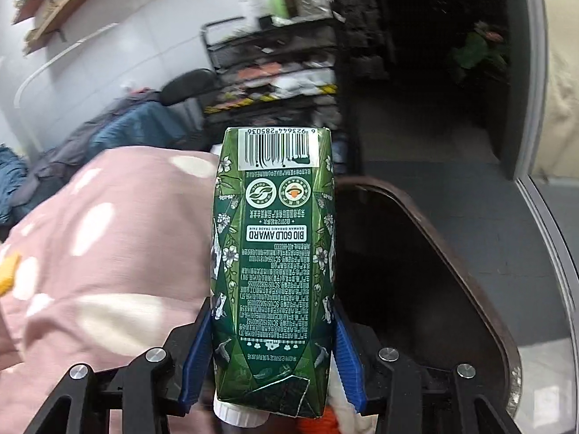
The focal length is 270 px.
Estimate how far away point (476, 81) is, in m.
1.191
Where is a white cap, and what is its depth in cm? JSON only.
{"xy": [238, 415], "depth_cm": 10.2}
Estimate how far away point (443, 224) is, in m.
0.983
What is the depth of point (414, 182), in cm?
122.4
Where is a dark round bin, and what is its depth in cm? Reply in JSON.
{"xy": [399, 267], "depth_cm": 29.5}
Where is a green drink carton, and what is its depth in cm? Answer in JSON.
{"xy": [274, 260], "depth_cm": 9.9}
